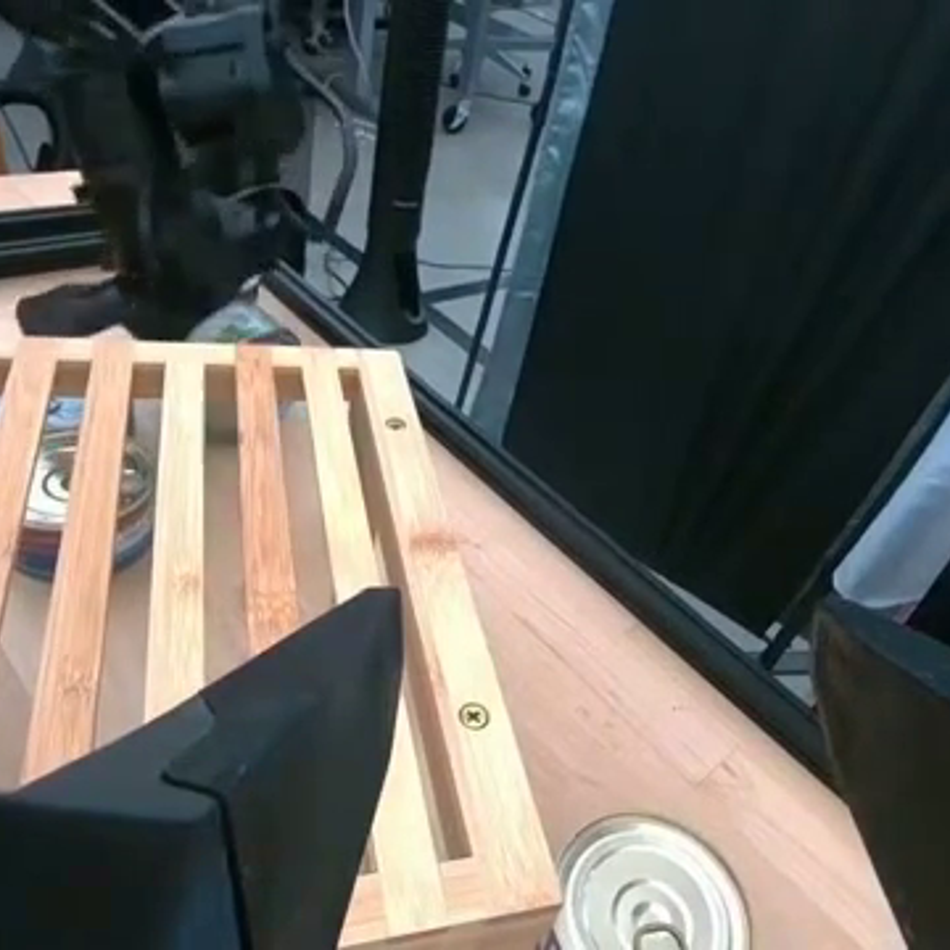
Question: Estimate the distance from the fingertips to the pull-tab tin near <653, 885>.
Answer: 0.281 m.

